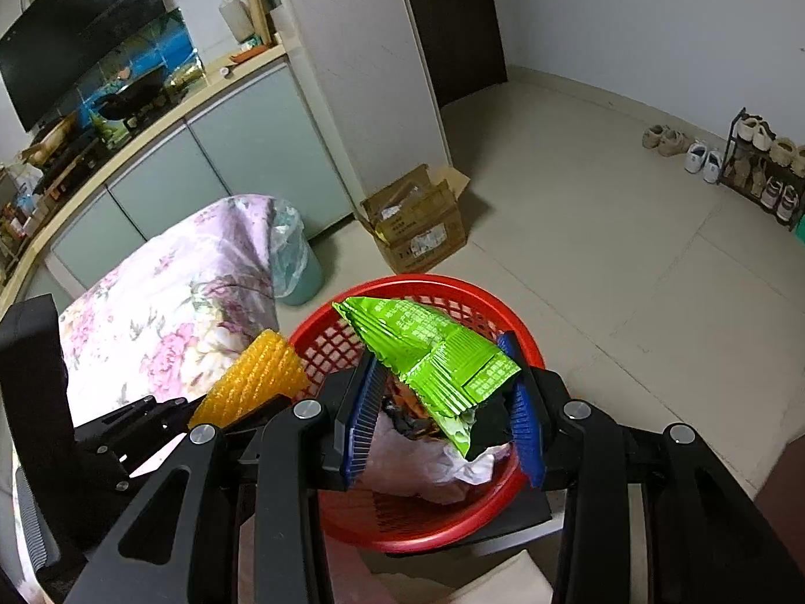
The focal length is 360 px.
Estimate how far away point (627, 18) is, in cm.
123.6
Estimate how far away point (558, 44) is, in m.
1.687
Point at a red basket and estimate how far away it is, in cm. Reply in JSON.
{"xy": [360, 519], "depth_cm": 19.5}
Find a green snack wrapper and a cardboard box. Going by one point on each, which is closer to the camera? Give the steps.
Green snack wrapper: pixel (454, 368), depth: about 9.3 cm
Cardboard box: pixel (412, 218), depth: about 103.9 cm
Compare the depths: 9.3 < 103.9
Closer: green snack wrapper
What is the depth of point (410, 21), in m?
0.840
